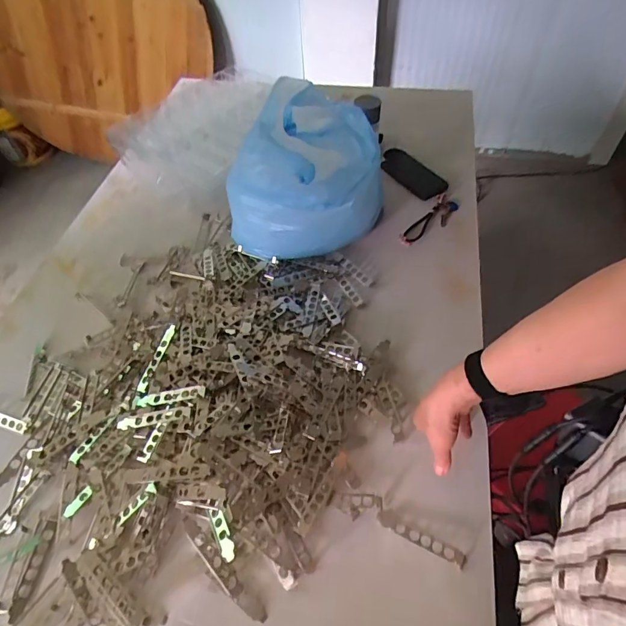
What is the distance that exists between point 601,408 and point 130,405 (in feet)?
2.071

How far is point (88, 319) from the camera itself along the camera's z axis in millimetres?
789

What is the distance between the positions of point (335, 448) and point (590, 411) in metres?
0.326

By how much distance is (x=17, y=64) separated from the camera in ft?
6.038

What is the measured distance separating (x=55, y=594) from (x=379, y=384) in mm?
518

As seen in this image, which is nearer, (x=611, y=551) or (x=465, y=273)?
(x=611, y=551)

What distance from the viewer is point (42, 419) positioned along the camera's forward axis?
0.693 metres

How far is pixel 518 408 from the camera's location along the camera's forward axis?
1.645 ft

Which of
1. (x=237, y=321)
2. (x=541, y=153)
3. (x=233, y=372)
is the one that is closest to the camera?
(x=233, y=372)

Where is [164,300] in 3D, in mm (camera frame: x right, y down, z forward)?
(-281, -24, 821)

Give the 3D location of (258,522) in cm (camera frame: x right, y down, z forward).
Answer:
(-7.3, 27.9, 57.9)

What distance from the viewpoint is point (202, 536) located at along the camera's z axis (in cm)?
56.8

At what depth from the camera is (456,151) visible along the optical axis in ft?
3.713

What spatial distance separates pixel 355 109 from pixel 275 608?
761 millimetres

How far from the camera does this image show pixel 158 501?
59.0cm

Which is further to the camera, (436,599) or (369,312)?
(369,312)

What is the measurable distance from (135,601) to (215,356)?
1.096ft

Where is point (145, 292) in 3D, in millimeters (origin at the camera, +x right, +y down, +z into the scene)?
(-317, -38, 820)

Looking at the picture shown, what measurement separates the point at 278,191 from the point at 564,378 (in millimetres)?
480

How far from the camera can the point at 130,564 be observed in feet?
1.822

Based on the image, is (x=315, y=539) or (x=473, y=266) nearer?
(x=315, y=539)

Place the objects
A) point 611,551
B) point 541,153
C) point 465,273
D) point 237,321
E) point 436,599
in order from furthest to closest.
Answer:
point 541,153 > point 465,273 > point 237,321 > point 436,599 > point 611,551

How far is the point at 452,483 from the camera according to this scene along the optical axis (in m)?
0.611
